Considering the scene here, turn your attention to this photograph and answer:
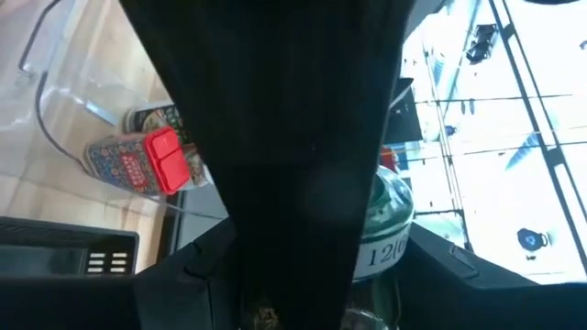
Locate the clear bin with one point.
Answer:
(55, 64)

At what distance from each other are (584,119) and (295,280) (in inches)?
139.81

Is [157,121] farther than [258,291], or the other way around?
[157,121]

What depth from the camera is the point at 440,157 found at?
3041mm

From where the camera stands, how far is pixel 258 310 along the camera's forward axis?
0.245 ft

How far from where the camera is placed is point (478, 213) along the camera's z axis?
278.2cm

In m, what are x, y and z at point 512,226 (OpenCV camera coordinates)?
(1.984, 0.541, 2.646)

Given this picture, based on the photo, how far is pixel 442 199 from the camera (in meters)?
2.94

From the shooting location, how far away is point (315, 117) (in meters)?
0.05

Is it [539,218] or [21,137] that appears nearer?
[21,137]

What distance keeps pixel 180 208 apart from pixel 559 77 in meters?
3.58

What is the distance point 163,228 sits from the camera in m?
0.41

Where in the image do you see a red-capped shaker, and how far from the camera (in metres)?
(138, 165), 0.299 metres

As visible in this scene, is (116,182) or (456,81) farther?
(456,81)

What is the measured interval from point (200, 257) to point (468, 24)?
4.05 meters

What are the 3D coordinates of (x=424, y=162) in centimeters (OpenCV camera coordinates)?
(139.3, -4.1, 311.2)

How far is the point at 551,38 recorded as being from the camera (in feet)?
9.15

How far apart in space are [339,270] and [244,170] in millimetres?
28

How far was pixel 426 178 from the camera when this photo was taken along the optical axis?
3.06 m
